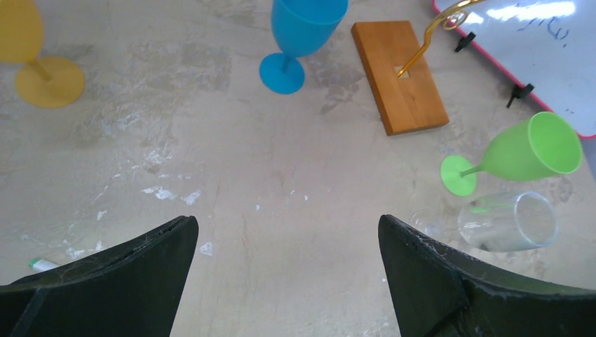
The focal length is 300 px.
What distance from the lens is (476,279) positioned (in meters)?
0.071

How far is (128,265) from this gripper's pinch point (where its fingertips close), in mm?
74

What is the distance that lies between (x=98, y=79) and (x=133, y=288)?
0.419 metres

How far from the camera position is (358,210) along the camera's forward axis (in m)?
0.456

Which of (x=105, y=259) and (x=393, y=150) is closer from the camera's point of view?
(x=105, y=259)

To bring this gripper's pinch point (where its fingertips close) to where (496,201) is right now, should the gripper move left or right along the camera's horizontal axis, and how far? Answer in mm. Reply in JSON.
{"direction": "right", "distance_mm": 227}

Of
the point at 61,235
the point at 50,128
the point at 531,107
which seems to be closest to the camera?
the point at 61,235

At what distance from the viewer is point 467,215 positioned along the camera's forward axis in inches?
14.78

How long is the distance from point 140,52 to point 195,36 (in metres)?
0.083

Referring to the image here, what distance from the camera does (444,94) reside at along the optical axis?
0.569 metres

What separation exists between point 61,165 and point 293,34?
1.060 feet

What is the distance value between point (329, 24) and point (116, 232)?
1.144 feet

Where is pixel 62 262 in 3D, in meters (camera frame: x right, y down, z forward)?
(-0.274, 0.105, 0.341)

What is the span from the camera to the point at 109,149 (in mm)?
386

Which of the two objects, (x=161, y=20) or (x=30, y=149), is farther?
(x=161, y=20)

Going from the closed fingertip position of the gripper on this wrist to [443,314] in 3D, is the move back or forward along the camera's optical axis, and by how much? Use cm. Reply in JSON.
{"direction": "back", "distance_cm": 6.6}

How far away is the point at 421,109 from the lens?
0.516m

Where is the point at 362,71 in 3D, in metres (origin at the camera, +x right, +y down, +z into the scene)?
(0.105, -0.175, 0.529)

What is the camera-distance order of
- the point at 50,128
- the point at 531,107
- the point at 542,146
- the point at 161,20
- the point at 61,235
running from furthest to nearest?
1. the point at 531,107
2. the point at 161,20
3. the point at 542,146
4. the point at 50,128
5. the point at 61,235

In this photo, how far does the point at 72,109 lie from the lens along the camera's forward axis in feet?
1.271

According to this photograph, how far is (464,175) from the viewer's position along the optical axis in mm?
514

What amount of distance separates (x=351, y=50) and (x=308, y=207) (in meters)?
0.295

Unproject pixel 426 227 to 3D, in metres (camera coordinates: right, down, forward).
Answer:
(0.197, 0.090, 0.480)

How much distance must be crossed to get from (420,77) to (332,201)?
0.281 meters

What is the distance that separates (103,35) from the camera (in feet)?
1.394

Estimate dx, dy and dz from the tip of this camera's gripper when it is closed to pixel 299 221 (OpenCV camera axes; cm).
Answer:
(0.3, 4.6, 28.0)
